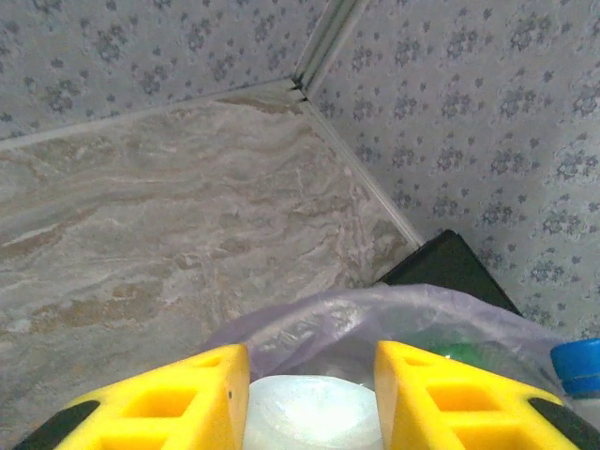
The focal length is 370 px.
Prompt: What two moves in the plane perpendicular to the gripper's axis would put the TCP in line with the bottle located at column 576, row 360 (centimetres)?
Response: 12.7 cm right / 6.0 cm down

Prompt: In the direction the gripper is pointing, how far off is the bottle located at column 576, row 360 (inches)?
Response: 2.4 in

